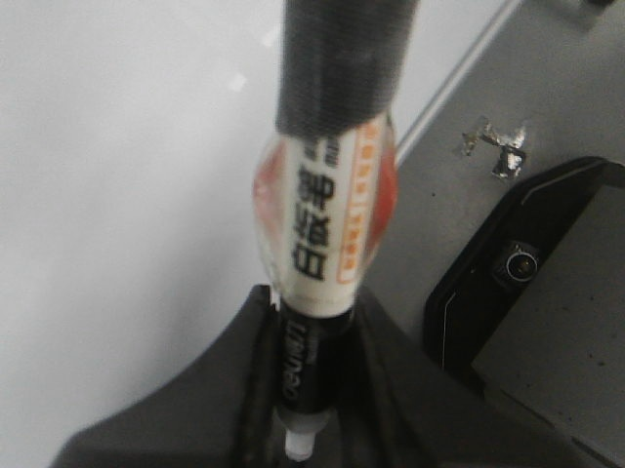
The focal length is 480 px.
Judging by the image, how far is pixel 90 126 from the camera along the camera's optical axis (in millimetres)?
215

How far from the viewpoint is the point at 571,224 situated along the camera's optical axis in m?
0.83

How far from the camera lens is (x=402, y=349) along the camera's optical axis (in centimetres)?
9.0

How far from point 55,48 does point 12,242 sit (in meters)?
0.09

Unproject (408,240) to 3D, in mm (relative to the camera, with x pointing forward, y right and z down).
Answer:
(1045, 208, 61)

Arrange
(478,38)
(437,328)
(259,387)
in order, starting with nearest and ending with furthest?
(259,387), (478,38), (437,328)

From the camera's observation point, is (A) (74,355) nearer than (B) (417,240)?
Yes

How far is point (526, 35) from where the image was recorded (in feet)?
3.42

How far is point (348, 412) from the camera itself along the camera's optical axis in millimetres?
98

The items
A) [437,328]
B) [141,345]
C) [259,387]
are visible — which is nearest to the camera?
[259,387]

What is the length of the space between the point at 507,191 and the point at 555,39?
34.4cm

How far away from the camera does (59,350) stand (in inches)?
10.13

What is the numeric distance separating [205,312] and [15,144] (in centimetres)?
15.9

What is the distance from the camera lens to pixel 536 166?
1.02 m

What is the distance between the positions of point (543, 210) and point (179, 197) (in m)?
0.80

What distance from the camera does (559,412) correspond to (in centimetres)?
59.7

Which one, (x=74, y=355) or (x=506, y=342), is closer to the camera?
(x=74, y=355)

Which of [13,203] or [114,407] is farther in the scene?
[114,407]

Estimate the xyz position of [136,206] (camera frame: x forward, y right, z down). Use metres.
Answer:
(0.248, -0.091, -0.003)

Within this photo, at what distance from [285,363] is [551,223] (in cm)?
88.3

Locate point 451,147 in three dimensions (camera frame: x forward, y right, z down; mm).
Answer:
(1042, 300, -140)

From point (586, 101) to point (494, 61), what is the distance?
20.7 centimetres

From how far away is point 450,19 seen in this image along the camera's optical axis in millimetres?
336
